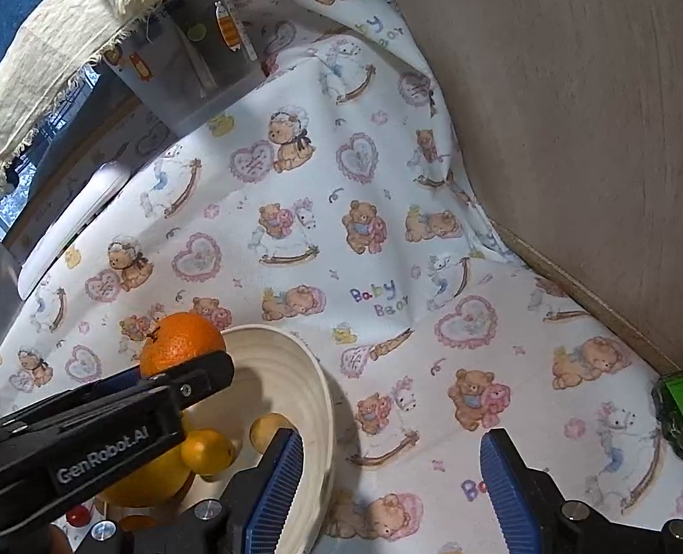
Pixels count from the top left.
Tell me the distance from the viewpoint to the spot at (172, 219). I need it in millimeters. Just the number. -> 225
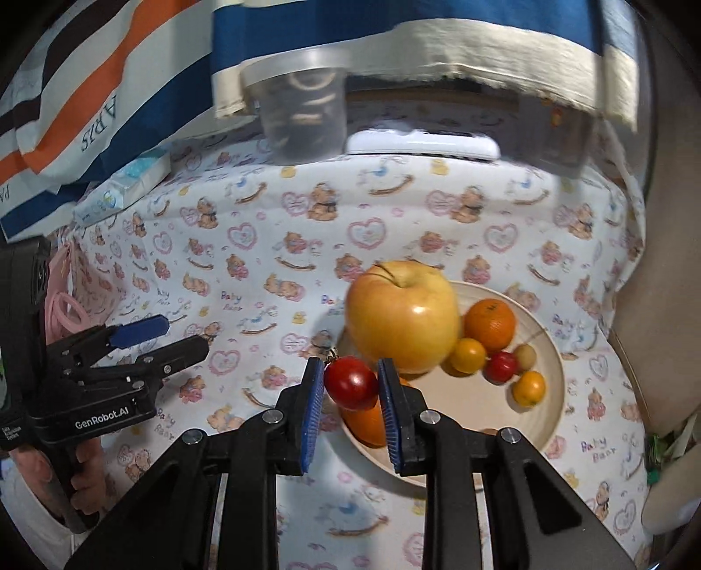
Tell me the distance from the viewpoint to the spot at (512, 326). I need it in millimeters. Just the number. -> 197
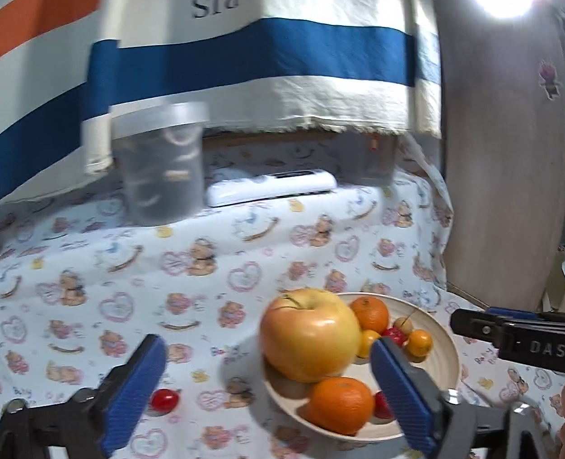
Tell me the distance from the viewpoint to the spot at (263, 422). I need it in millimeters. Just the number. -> 190
